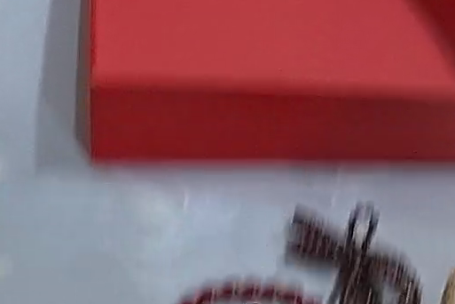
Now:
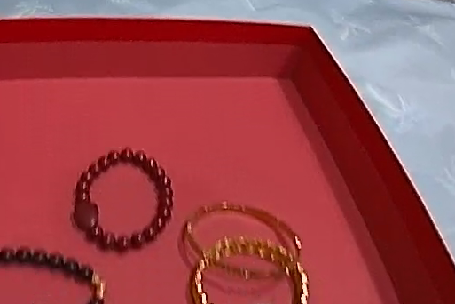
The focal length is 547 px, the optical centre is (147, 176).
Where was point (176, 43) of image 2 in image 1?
out of view
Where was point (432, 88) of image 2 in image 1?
out of view
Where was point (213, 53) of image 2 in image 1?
out of view
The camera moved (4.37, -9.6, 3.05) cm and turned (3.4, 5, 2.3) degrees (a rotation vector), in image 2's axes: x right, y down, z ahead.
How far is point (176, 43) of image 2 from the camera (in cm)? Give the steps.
Same point in image 1: out of view, so can't triangulate
Depth by eye: about 35.8 cm
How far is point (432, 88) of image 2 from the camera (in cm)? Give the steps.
Same point in image 1: out of view, so can't triangulate
Depth by eye: about 39.5 cm
